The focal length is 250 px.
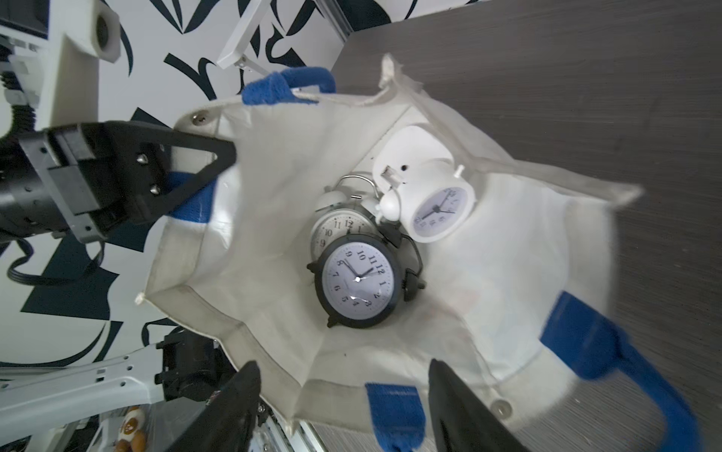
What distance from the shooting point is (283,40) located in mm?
636

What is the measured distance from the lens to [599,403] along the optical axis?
0.217m

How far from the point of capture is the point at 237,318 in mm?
225

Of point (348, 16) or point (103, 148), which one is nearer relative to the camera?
point (103, 148)

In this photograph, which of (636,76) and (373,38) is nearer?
(636,76)

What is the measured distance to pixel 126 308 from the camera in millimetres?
588

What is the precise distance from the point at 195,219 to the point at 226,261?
0.049m

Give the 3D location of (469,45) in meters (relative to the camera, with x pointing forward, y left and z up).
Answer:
(0.433, -0.206, 0.292)

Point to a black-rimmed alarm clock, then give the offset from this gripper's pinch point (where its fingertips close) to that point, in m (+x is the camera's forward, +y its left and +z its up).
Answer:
[358, 279], offset (0.191, -0.009, -0.004)

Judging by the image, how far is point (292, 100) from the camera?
0.512ft

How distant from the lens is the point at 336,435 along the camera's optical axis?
34.8 cm

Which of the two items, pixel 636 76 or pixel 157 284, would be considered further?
pixel 636 76

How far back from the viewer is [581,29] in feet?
1.085

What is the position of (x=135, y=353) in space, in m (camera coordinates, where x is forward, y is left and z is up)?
(0.349, 0.296, -0.162)

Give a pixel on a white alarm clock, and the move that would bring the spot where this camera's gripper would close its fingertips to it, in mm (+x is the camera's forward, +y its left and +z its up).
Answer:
(437, 205), offset (145, -83, 70)

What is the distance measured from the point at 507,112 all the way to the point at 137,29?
2.240 feet

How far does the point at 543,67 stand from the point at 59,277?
0.906 m

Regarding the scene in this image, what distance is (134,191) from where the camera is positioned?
17.6cm

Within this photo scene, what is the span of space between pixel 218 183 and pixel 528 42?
0.460 m
